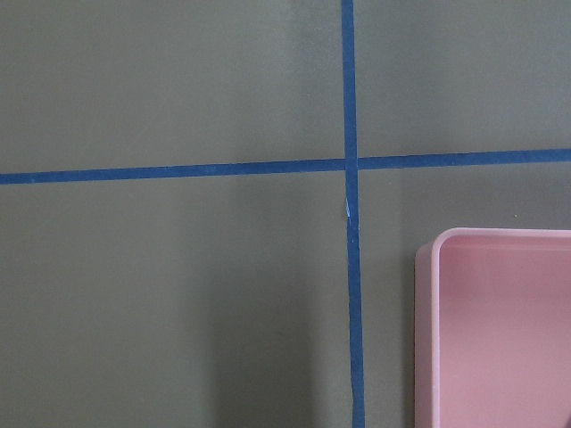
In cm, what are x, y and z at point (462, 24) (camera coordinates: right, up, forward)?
(14.6, 15.6, 34.1)

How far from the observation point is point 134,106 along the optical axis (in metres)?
0.372

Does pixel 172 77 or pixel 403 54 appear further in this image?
pixel 172 77

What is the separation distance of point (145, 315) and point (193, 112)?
18.2 cm

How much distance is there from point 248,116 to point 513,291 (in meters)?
0.258

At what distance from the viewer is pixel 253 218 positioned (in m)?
0.352

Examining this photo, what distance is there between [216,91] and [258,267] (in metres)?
0.158

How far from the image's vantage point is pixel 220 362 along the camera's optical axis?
348 millimetres

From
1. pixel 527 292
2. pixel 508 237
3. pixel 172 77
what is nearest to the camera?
pixel 508 237

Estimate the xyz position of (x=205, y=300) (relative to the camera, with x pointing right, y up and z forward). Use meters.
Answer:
(-0.069, -0.076, 0.353)

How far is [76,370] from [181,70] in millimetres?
281

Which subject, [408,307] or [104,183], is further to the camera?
[104,183]

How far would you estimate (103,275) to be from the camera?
0.366m

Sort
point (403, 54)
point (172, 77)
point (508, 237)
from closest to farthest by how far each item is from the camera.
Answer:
point (508, 237) → point (403, 54) → point (172, 77)

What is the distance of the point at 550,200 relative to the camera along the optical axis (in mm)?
324

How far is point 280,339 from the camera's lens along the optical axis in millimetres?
343

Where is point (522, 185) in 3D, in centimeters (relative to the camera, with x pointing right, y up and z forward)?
(18.7, 2.1, 32.7)

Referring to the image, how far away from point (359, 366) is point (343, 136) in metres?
0.189

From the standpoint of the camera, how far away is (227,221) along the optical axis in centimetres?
35.5

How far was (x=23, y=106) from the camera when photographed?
386 millimetres

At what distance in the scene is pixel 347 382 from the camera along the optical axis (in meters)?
0.334

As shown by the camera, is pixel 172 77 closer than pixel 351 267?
No

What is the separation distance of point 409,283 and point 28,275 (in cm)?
33.7
